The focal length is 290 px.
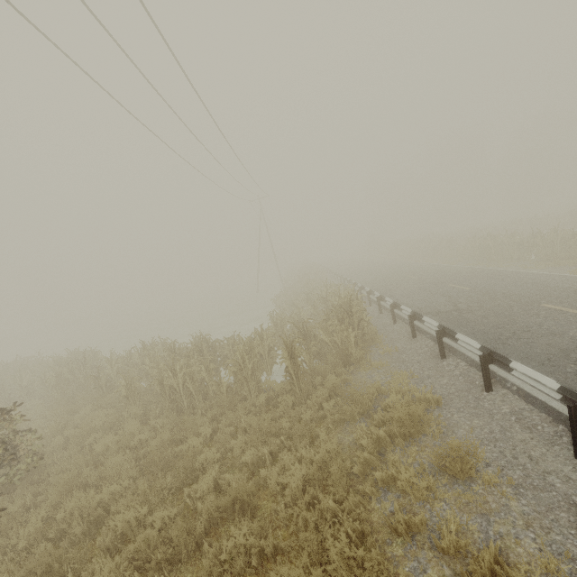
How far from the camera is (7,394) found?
14609 mm

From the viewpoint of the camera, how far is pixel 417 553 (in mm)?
3666

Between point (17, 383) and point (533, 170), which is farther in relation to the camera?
point (533, 170)

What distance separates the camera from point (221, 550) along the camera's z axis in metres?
4.27

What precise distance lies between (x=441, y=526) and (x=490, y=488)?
100 cm

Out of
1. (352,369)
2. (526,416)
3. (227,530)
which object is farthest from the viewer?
(352,369)

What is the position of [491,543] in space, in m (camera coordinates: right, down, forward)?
(2.27, 2.85, 3.22)

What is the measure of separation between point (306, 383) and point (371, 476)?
3.50 m

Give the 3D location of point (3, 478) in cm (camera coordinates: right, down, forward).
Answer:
(-663, 441, 671)

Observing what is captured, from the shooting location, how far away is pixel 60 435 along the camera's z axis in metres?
9.20

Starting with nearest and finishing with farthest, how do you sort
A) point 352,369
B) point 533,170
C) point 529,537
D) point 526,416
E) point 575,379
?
point 529,537 → point 526,416 → point 575,379 → point 352,369 → point 533,170

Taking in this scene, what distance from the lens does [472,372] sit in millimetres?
7207

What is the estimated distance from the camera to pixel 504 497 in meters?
4.04

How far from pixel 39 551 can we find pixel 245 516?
3.81 m

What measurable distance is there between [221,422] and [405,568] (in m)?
5.23

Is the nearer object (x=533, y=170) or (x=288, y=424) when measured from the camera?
(x=288, y=424)

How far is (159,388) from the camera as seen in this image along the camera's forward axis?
9109 mm

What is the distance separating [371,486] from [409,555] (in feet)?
3.45

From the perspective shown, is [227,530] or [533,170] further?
[533,170]
